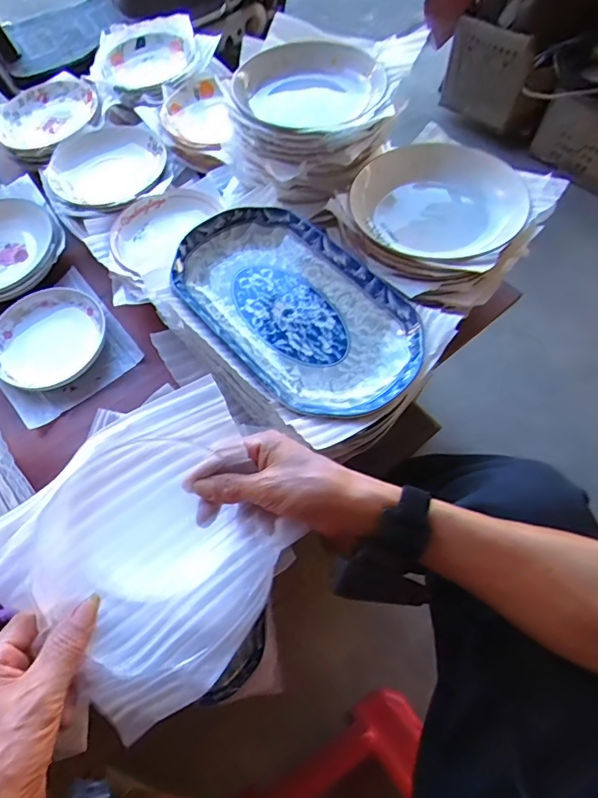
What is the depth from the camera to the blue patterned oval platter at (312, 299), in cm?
53.3
